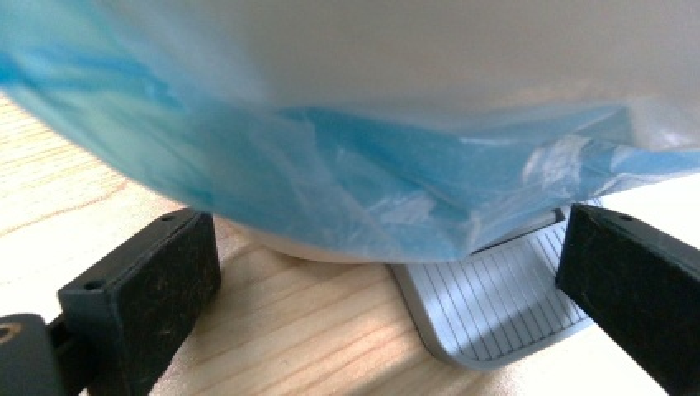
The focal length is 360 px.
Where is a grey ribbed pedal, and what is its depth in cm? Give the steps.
Location: (504, 304)
Endpoints: (482, 249), (518, 359)
Size in pixels = √((518 - 482)² + (359 - 249)²) = 116 px
True size ≈ 3.0 cm
Depth = focal length × true size / size in pixels = 360 × 3.0 / 116 = 9.3 cm
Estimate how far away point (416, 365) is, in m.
0.094
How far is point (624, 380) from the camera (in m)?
0.099
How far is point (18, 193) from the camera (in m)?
0.103
